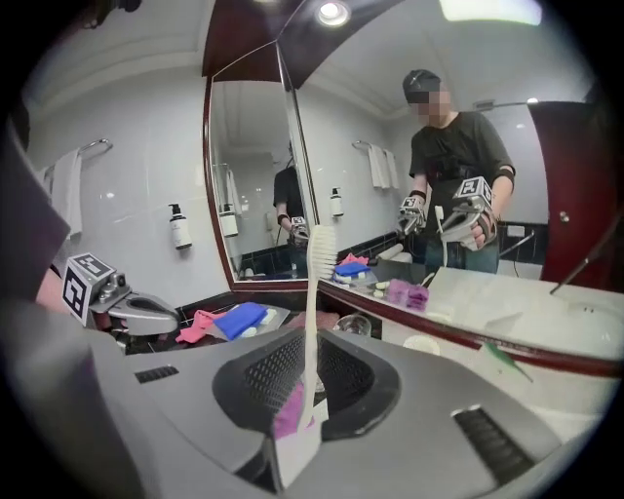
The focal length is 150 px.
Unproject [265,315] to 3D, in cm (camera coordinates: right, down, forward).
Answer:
(-15.2, 19.6, 43.4)

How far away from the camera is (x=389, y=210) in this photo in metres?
1.262

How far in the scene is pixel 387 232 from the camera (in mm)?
1275

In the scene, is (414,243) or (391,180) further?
(414,243)

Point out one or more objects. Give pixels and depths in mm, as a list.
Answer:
- white toothbrush (311, 333): 102 mm

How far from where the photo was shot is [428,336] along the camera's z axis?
0.194m

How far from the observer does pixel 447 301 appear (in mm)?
394

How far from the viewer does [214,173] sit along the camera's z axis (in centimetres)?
48.8

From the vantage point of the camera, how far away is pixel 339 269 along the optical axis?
0.690 m

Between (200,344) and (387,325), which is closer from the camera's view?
(387,325)

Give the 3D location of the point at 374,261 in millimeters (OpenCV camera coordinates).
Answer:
(389, 52, 892)

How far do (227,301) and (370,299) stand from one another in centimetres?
57.7

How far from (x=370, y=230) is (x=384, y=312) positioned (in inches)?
36.89

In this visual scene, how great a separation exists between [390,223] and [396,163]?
25.85 inches

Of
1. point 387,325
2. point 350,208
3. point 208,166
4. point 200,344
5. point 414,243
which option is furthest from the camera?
point 414,243

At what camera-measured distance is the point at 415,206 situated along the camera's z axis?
565 mm

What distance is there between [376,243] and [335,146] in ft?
2.635

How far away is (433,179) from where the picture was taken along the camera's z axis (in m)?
0.602
